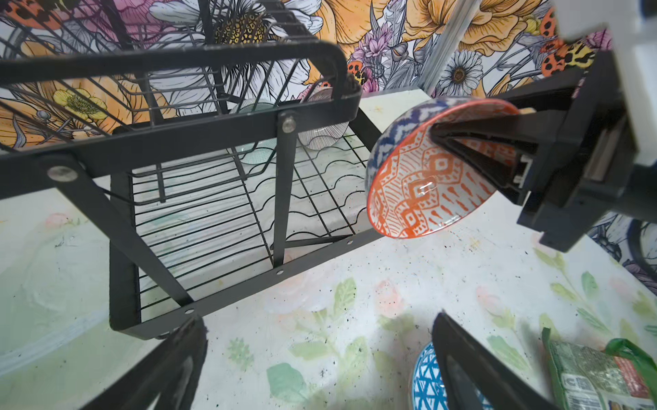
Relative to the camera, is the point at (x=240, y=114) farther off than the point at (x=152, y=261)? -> no
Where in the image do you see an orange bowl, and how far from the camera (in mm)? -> (x=426, y=170), 212 millimetres
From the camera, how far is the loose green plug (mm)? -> This photo doesn't show any loose green plug.
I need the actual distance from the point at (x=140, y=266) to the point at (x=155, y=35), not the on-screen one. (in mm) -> 388 millimetres
